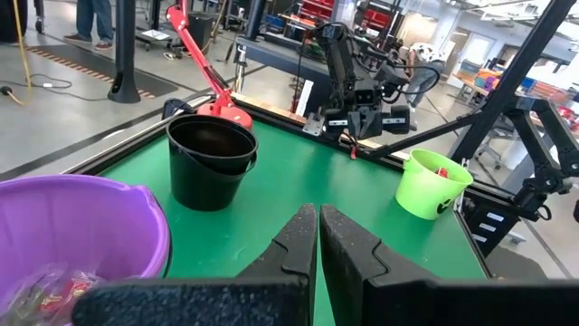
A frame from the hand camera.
How far away from the viewer does the surface at x=457, y=73 sit? In cm, please. Answer in JSON. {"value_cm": 335}
Which is the closer of the two, the surface at x=218, y=285 or the surface at x=526, y=247? Answer in JSON. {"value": "surface at x=218, y=285"}
Does the surface at x=561, y=231 sit beyond the 710 centimeters mark from the camera? Answer in JSON. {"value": false}
How far away does the surface at x=146, y=38 sit from the point where this was shot? In cm, please. Answer in JSON. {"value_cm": 416}
Work out how far the surface at x=457, y=73 is from the surface at x=353, y=134. In cm, please. Answer in JSON. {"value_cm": 338}
I need to know which of the surface at x=543, y=248 and the surface at x=353, y=134 is farther from the camera. Answer in JSON. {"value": "surface at x=543, y=248"}
